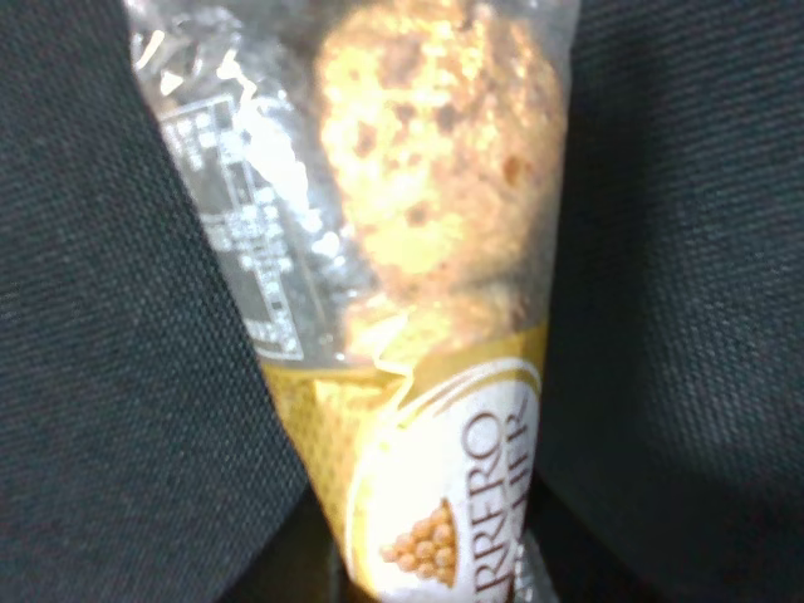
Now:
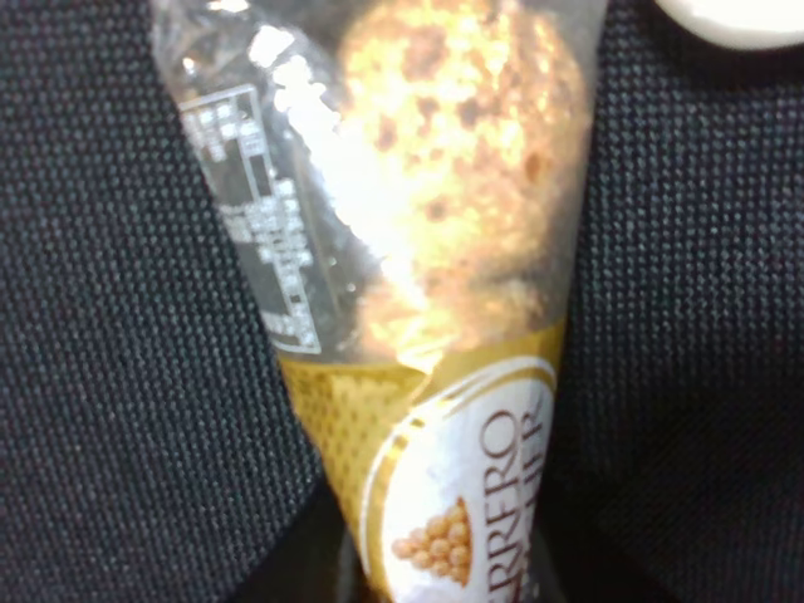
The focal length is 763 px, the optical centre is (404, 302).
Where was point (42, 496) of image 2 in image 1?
out of view
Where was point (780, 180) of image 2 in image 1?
out of view
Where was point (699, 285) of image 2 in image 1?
out of view
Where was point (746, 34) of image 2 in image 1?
out of view
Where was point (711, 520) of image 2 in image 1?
out of view
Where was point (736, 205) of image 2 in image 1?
out of view
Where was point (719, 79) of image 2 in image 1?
out of view
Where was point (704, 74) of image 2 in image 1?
out of view
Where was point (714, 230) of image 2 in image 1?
out of view
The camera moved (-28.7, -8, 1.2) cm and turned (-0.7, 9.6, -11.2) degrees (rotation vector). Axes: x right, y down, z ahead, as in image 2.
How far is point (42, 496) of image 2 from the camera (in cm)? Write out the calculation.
Match in image 1: out of view, so can't triangulate
Depth ≈ 13.2 cm
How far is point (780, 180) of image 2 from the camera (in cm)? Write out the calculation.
Match in image 1: out of view, so can't triangulate
Depth ≈ 11.2 cm
